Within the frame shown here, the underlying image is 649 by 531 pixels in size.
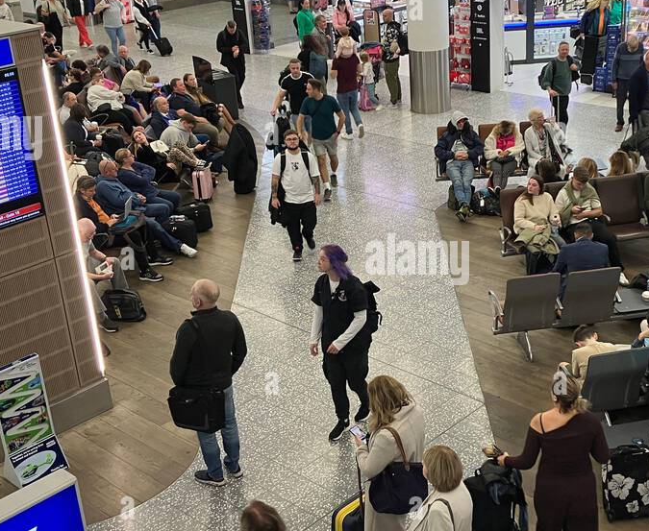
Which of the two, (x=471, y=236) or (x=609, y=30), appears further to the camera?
(x=609, y=30)

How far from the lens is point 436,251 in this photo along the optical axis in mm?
12161

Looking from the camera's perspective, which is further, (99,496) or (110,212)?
(110,212)

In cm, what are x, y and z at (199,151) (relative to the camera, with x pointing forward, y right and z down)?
(1548, -186, -171)

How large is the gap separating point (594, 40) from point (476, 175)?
22.6 ft

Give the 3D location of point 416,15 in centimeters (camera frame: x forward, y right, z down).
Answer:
(1849, 170, -456)

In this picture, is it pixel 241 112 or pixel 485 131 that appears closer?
pixel 485 131

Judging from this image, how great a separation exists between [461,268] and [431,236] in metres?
1.08

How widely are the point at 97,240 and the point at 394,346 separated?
3.96 metres

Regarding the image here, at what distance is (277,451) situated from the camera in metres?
8.28

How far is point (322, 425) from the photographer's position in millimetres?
8608

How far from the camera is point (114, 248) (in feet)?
39.6

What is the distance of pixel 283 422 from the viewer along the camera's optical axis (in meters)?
8.72

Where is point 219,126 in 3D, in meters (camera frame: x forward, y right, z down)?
(16.75, -1.69, -2.26)

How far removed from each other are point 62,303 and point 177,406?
1812mm

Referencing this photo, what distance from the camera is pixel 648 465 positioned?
695 cm

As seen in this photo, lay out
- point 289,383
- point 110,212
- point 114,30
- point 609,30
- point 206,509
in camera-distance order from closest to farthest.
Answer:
point 206,509
point 289,383
point 110,212
point 609,30
point 114,30

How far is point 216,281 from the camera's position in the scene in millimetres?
11846

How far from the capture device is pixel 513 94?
64.1ft

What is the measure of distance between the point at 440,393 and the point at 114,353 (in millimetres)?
3466

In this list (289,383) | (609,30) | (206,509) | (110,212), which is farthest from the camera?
(609,30)

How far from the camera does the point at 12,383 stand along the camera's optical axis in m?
7.88

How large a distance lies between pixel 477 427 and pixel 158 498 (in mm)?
2622
